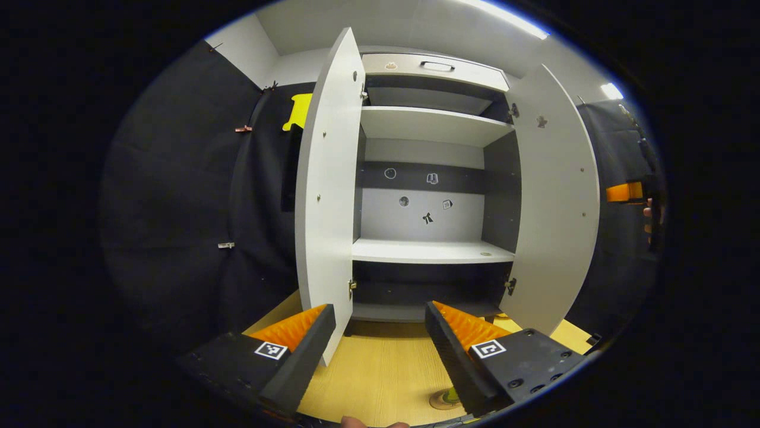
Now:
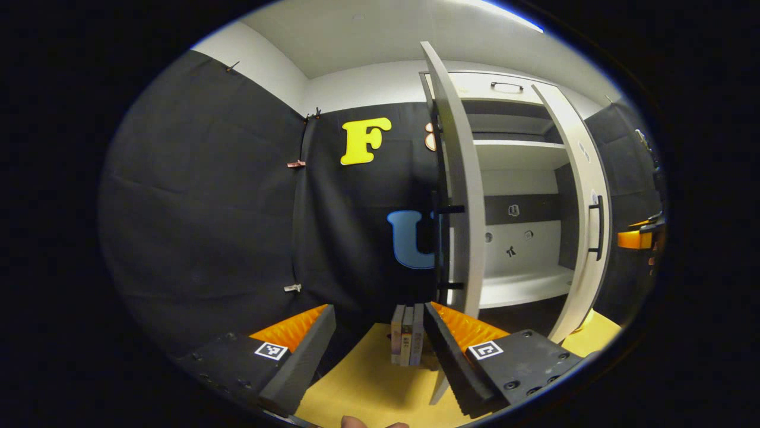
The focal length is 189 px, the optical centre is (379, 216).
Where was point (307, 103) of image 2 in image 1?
[270, 77]
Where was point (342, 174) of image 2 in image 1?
[281, 139]
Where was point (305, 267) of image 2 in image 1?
[239, 226]
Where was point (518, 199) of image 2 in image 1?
[438, 168]
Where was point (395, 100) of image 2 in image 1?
hidden
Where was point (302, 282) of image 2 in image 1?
[235, 240]
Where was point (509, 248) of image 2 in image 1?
[425, 215]
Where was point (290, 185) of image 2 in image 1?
[234, 147]
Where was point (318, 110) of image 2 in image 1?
[275, 83]
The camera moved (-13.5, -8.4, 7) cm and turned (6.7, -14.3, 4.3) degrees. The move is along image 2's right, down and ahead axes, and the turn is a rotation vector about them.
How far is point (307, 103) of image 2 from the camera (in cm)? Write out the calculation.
Match in image 1: (270, 77)
Lens distortion: too large to triangulate
Depth: about 116.8 cm
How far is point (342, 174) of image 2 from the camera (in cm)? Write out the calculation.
Match in image 1: (281, 139)
Lens distortion: too large to triangulate
Depth: about 95.4 cm
